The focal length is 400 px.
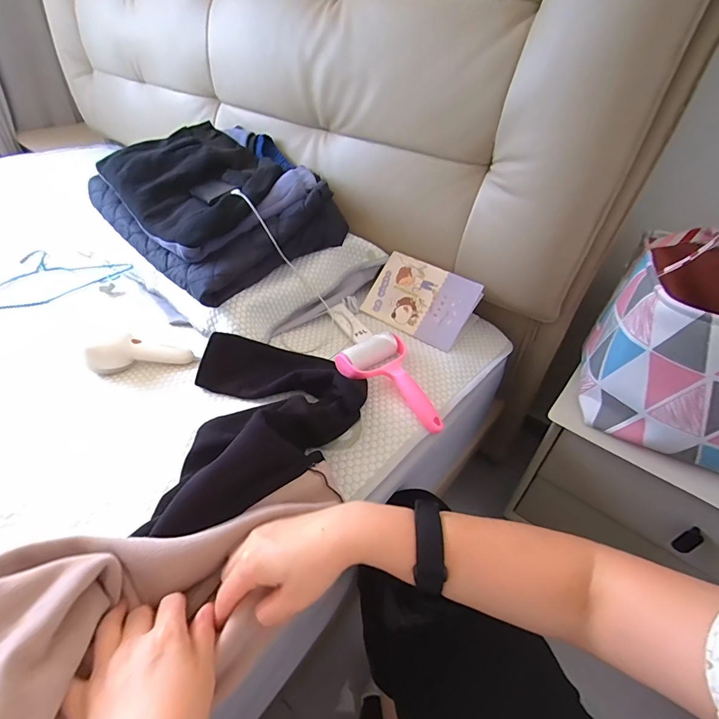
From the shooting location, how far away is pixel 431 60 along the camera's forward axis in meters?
0.615

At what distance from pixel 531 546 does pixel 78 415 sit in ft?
2.059

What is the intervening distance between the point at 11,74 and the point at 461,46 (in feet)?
7.133

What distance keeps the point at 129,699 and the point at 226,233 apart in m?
0.611

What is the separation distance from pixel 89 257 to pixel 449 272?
0.824 metres

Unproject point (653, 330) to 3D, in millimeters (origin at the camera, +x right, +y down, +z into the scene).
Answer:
(382, -38, 514)

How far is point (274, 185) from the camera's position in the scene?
0.717m

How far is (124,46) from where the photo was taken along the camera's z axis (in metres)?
1.177

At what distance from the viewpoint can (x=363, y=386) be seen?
630 millimetres

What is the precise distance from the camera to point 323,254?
0.760 meters

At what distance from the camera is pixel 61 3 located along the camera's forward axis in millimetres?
1285

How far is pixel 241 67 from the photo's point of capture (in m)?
0.926

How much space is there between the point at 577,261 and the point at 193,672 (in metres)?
0.736

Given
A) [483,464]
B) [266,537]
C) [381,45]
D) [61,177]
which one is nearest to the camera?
[266,537]

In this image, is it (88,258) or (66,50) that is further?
(66,50)

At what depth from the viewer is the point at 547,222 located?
649mm

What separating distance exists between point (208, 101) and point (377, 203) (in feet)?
1.940

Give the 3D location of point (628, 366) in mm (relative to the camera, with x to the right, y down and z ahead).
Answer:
(376, 10, 552)

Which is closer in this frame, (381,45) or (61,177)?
(381,45)

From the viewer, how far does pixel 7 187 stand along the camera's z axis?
1.240 m

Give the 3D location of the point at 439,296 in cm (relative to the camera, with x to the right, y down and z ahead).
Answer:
(15.2, -12.0, 75.0)

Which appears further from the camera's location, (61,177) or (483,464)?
(61,177)

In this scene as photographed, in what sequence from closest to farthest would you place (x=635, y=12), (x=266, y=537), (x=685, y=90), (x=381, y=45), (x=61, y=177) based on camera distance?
(x=266, y=537)
(x=635, y=12)
(x=685, y=90)
(x=381, y=45)
(x=61, y=177)
